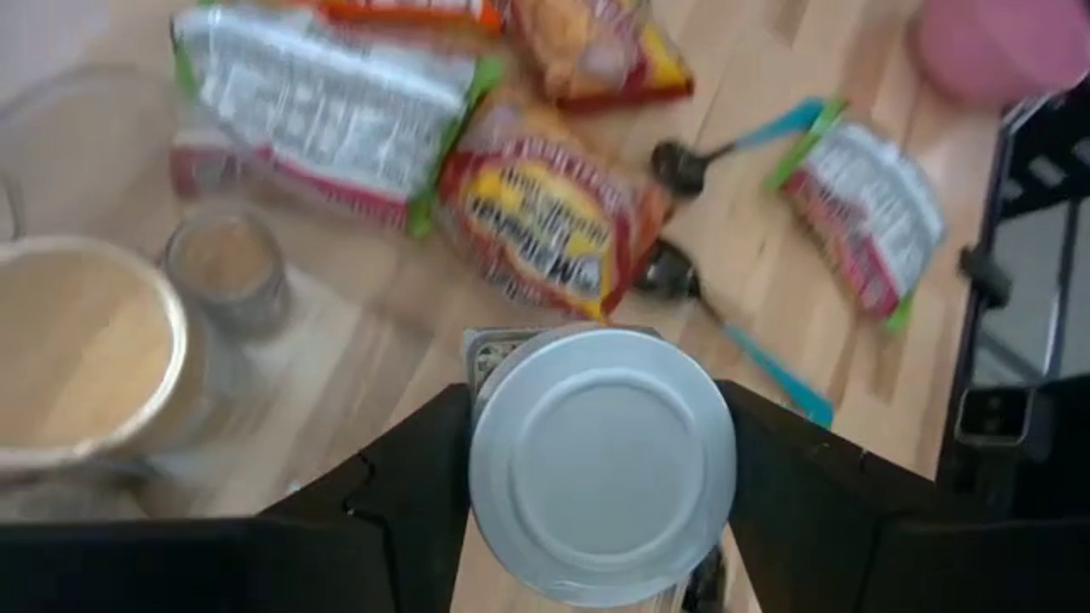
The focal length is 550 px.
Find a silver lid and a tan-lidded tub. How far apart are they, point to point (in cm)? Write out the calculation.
Silver lid: pixel (600, 464), depth ≈ 8.9 cm
Tan-lidded tub: pixel (77, 358), depth ≈ 14.3 cm
Difference in the image plane ≈ 13.2 cm
Depth difference = 14.3 − 8.9 = 5.4 cm
Straight-line distance = √(difference in the image plane² + depth difference²) = √(13.2² + 5.4²) = 14.3 cm
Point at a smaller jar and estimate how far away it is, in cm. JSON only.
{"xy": [225, 261], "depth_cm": 21.1}
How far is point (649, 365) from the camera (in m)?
0.090
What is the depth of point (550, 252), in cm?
27.3
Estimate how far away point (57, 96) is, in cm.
25.0
